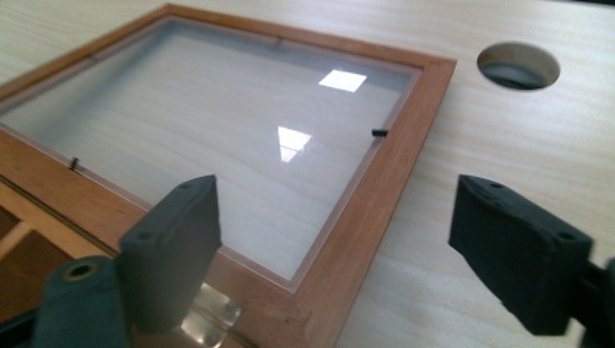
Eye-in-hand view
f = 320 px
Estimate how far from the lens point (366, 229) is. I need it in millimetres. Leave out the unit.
104
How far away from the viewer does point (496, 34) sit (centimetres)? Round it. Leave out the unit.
23
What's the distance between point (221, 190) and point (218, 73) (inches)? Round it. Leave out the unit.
4
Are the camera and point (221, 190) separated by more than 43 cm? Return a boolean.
false
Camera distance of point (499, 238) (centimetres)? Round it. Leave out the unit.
8
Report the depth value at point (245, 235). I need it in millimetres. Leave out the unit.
170
